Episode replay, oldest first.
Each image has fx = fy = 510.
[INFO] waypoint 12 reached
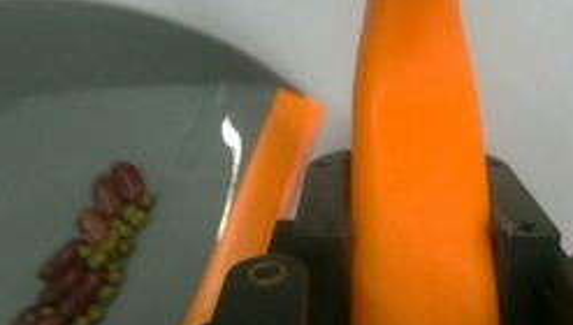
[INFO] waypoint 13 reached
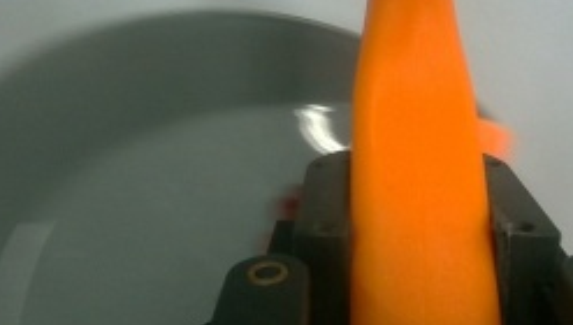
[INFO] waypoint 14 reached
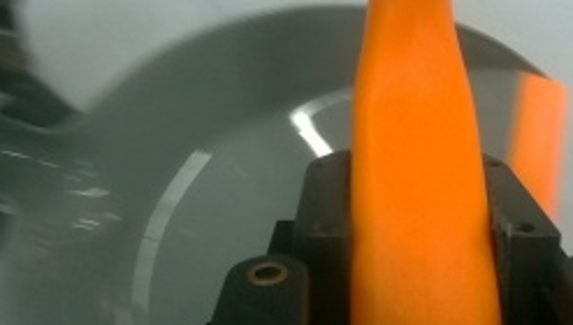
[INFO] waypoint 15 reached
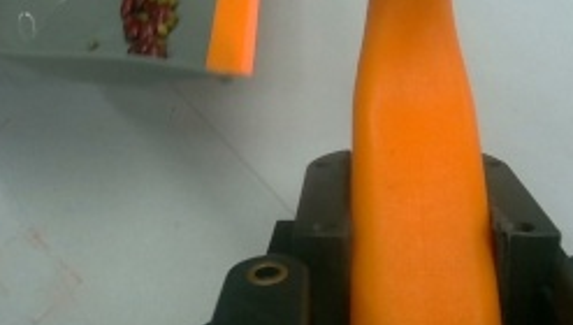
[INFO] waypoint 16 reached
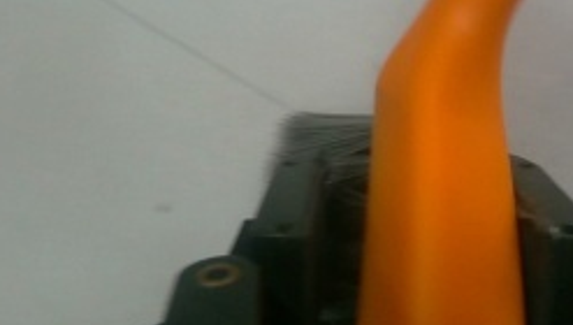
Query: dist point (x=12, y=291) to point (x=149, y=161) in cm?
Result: Roughly 5.9 centimeters.
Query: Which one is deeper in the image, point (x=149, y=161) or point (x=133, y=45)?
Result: Point (x=133, y=45).
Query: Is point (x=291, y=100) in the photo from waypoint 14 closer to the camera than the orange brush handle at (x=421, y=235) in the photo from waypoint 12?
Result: No.
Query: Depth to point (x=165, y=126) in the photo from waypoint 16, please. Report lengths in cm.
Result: Roughly 17.6 centimeters.
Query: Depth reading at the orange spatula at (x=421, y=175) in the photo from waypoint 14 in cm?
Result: Roughly 8.4 centimeters.
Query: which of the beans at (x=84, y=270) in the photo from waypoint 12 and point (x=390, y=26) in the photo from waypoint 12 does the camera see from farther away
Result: The beans at (x=84, y=270) in the photo from waypoint 12.
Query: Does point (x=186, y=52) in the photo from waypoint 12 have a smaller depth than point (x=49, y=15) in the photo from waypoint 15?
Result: Yes.
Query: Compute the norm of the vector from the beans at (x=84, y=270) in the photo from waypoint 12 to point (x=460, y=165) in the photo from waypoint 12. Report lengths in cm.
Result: Roughly 12.6 centimeters.
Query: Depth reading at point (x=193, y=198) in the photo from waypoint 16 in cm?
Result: Roughly 15.9 centimeters.
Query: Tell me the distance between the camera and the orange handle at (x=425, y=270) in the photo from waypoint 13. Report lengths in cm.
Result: Roughly 7.6 centimeters.
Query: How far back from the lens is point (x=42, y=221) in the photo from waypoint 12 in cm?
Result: Roughly 17.5 centimeters.
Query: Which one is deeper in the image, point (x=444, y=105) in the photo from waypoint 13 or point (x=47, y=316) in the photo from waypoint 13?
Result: Point (x=47, y=316) in the photo from waypoint 13.
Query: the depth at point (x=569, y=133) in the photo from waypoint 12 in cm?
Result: Roughly 16.4 centimeters.
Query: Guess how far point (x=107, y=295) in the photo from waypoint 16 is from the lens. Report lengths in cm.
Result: Roughly 15.7 centimeters.
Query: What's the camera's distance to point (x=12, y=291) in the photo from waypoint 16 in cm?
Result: Roughly 17.2 centimeters.
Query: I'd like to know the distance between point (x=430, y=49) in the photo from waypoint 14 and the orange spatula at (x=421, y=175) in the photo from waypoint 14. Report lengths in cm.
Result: Roughly 2.7 centimeters.
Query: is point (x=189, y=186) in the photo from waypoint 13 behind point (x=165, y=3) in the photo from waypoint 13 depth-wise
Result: No.
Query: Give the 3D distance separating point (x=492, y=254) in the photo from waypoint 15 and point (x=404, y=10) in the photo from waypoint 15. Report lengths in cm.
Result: Roughly 5.1 centimeters.
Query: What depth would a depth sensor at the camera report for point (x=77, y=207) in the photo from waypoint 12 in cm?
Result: Roughly 17.6 centimeters.
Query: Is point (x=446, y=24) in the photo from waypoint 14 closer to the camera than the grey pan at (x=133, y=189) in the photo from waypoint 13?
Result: Yes.
